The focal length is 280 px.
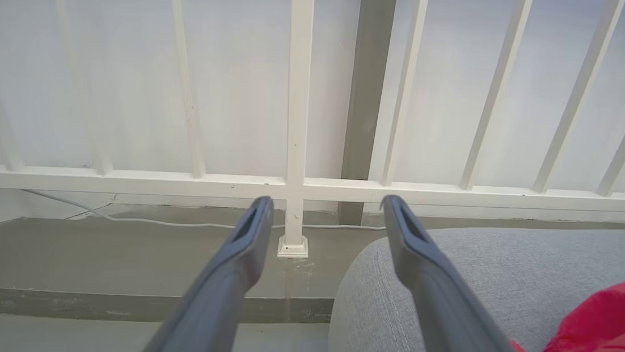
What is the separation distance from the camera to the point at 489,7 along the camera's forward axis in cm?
67.2

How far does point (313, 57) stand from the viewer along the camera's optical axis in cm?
72.5

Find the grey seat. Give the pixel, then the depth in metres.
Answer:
(499,262), 0.258 metres

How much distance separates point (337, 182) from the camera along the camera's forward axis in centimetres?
60.7

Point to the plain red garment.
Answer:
[624,331]

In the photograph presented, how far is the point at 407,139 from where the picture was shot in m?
0.809

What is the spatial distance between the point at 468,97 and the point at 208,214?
80.1 centimetres

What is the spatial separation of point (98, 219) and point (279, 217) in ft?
1.565

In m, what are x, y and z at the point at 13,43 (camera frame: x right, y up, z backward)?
(-0.734, 0.326, -0.657)

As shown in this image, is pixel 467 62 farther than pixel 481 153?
Yes

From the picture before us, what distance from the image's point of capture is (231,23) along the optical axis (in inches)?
26.67

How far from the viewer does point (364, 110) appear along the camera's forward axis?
2.346 ft

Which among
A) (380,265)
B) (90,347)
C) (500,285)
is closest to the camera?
(500,285)

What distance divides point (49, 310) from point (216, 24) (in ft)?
2.325

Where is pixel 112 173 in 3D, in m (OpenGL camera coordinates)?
(-0.416, 0.005, -0.575)

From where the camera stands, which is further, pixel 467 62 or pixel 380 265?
pixel 467 62

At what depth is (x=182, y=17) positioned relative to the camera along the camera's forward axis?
45.9 cm

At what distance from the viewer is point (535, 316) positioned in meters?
0.202
